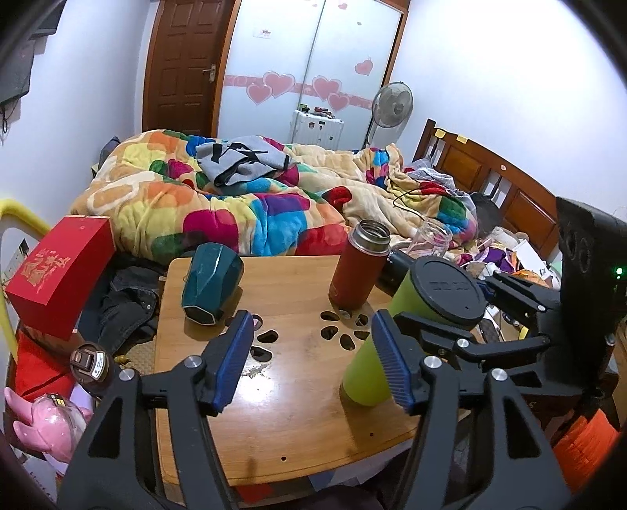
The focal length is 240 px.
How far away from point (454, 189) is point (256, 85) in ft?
5.852

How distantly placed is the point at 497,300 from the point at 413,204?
82.7 cm

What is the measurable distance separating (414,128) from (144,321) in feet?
7.033

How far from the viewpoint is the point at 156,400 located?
0.060 meters

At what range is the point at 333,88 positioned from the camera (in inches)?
72.77

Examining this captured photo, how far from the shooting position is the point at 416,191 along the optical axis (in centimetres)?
89.8

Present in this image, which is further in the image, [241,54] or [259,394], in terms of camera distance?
[241,54]

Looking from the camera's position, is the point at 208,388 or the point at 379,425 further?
the point at 379,425

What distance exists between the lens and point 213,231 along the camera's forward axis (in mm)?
514

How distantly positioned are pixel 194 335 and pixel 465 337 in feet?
0.935

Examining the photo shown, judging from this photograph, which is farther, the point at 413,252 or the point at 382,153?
the point at 382,153

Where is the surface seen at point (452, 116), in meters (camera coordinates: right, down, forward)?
(0.992, -0.983, 1.315)

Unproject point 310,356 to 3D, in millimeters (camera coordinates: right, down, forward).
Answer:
(-4, 127, 280)

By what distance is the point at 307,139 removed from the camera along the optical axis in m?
1.702

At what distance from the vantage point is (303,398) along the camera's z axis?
0.232 metres

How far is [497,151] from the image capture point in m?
1.038

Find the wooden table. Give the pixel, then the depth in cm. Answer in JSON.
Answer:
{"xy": [297, 443], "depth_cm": 18.9}

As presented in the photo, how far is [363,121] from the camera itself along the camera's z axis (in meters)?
2.137
